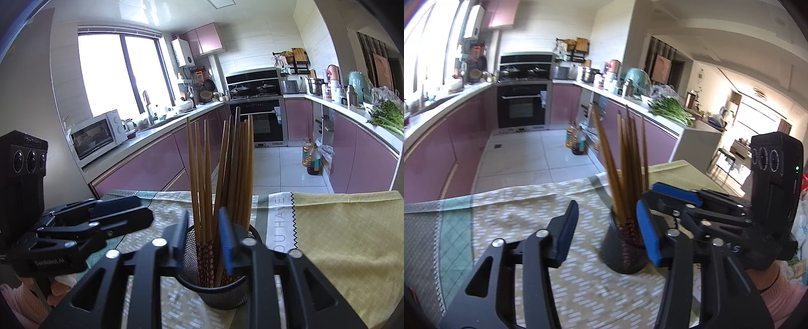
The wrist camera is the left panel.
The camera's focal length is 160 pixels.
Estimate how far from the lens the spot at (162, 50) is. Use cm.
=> 177.9 cm.
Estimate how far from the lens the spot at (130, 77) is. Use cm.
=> 141.6 cm.
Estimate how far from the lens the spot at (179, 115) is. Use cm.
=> 178.9 cm.
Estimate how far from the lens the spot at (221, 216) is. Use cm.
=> 11.0 cm.
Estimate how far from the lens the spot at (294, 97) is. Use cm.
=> 165.8 cm.
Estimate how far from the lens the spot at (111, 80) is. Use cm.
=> 120.0 cm.
